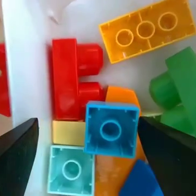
Where does the blue block located at (111, 128) sit laterally compared with the fingertips? Tell me briefly. Answer: For the blue block located at (111, 128): 0.5 inches right.
